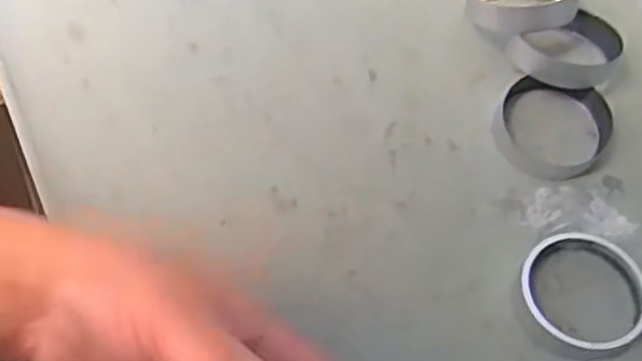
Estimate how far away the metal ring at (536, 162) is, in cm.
44.9
